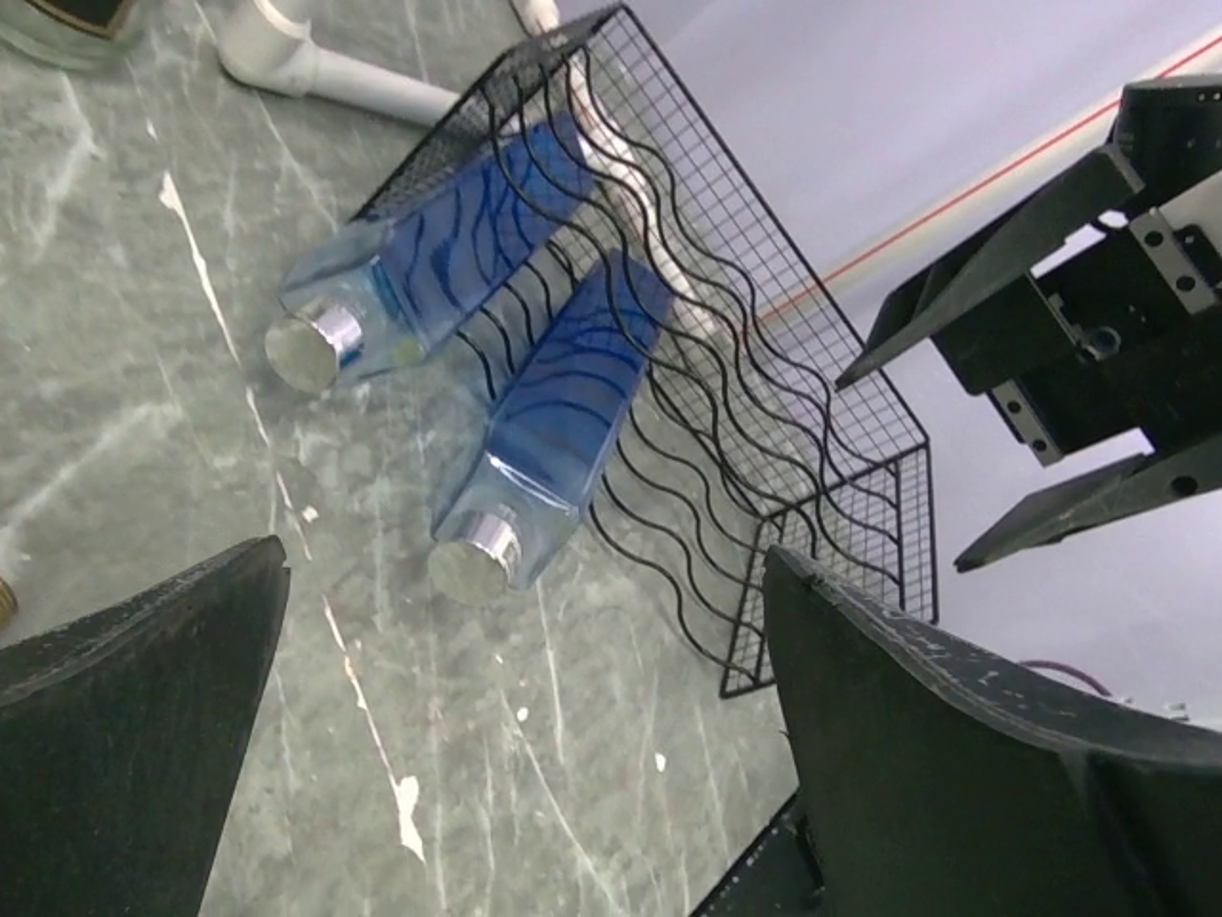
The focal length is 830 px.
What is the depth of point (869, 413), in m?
0.841
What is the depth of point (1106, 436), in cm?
34.2
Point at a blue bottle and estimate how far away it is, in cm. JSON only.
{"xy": [403, 276], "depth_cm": 36.0}
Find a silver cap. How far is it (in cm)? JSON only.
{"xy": [476, 554], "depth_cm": 32.9}
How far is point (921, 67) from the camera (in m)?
0.780
